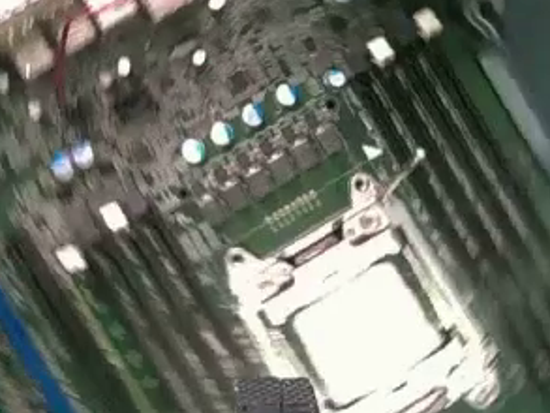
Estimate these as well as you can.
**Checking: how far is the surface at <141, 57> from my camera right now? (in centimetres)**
27.6 cm

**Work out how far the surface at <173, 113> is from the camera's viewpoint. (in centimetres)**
28.0 cm

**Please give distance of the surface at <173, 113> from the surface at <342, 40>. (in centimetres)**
7.0 cm

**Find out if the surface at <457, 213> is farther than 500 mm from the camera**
nope

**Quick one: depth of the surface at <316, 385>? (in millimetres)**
289 mm

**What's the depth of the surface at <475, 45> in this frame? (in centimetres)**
28.5 cm

